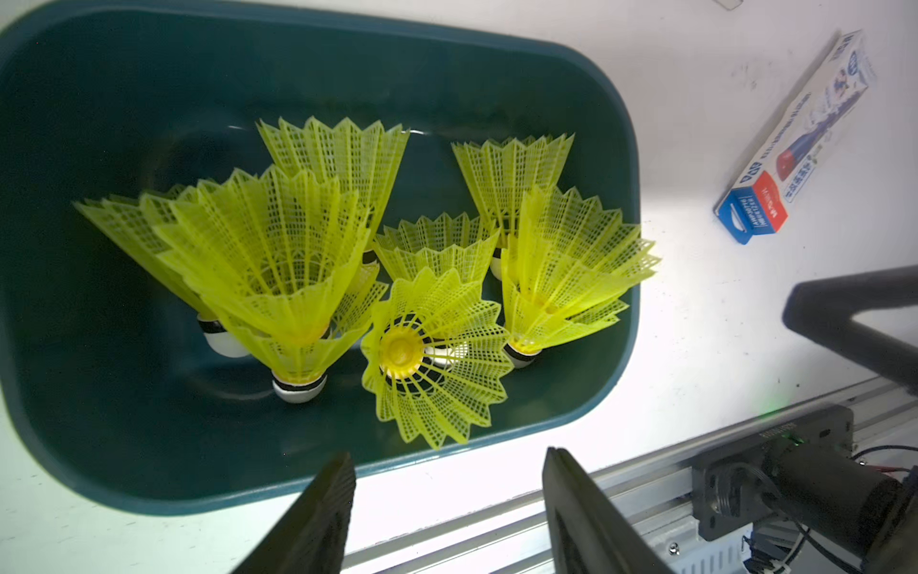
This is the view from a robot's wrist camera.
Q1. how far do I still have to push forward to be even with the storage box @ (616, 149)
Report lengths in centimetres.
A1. about 10.5 centimetres

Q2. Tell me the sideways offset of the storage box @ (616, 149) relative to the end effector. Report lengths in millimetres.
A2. right by 79 millimetres

